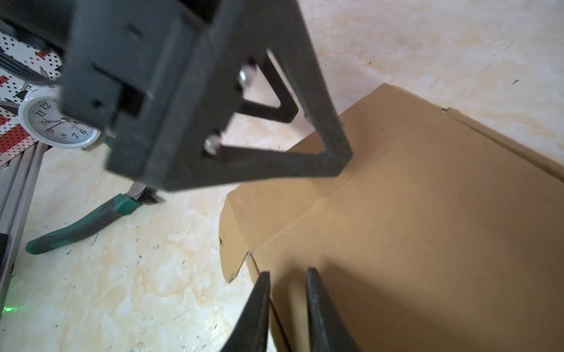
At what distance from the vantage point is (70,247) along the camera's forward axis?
9.17 inches

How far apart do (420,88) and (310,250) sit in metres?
0.193

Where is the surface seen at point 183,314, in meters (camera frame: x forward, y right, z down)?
(0.159, -0.083, 0.108)

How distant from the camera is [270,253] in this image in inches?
4.33

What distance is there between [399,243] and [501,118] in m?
0.158

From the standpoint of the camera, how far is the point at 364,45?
25.6 cm

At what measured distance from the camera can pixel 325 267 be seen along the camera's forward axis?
9.9 cm

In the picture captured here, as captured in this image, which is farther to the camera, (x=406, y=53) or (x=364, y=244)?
(x=406, y=53)

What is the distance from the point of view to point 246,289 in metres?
0.155

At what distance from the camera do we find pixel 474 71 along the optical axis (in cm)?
19.0

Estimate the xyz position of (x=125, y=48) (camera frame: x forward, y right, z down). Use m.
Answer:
(0.053, -0.043, -0.031)

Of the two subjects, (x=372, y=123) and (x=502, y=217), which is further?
(x=372, y=123)

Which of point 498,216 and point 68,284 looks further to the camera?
point 68,284

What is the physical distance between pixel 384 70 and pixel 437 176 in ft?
0.545

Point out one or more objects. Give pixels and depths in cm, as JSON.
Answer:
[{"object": "green-handled cutters", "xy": [85, 225], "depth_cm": 21.7}]

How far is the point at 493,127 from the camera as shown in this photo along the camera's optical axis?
6.32 inches

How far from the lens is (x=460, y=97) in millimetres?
182

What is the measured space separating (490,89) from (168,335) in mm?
336
